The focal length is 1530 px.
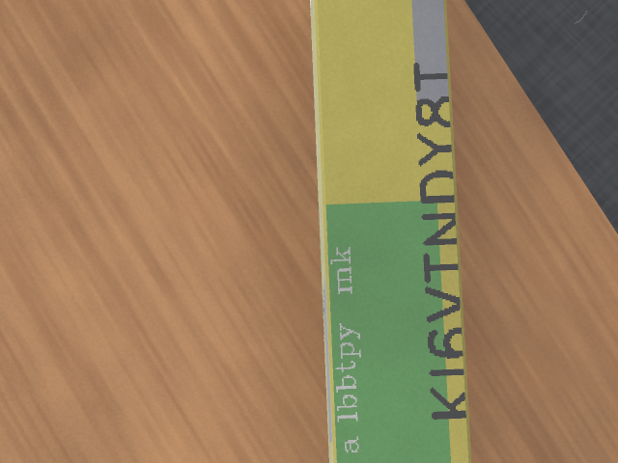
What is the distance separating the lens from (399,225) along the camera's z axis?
0.39 metres

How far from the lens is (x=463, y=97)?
0.49 m

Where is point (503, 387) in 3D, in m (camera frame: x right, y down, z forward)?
(0.060, 0.048, 0.477)

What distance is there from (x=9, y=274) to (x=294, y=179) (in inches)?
3.73

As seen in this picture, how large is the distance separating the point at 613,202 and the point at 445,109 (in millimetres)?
112

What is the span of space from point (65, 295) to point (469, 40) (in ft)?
0.50

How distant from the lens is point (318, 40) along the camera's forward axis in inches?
15.72

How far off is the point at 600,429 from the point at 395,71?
146 millimetres

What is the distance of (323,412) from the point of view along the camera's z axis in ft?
1.56

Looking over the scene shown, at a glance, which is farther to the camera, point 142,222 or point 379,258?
point 142,222

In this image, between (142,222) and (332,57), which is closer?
(332,57)

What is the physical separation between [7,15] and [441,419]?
20.7 cm

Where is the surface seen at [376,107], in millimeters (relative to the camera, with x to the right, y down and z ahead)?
(17, -32, 397)

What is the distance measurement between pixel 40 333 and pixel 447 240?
151 mm

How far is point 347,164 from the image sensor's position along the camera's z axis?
39.4 centimetres

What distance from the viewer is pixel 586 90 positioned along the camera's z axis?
493mm

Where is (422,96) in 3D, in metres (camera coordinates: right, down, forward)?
(0.029, -0.035, 0.397)

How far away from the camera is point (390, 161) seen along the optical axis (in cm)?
39.4

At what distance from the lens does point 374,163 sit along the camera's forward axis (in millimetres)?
394

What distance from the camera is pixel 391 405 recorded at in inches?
15.17
